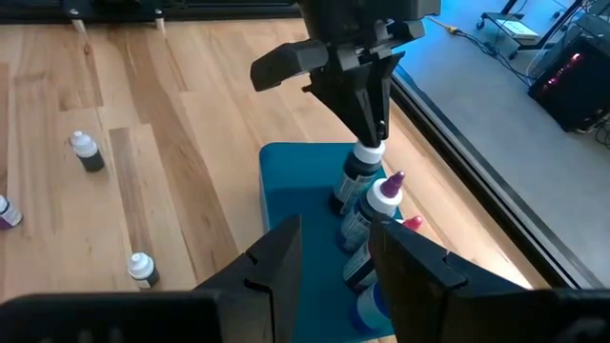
Operator: Suppose a coordinate system puts the cap at (369,155) at a lower x than the white-capped bottle at (143,270). Toward which image side, right or left, does x increase?
Robot: Left.
Operator: To bring the cap at (369,155) within the gripper's grasp, should the gripper travel toward the camera image's right side?
Robot: Yes.
Operator: Should someone push the white-capped bottle at (143,270) leftward, as the camera sees it, to bring it within the gripper's reach?
Robot: No.
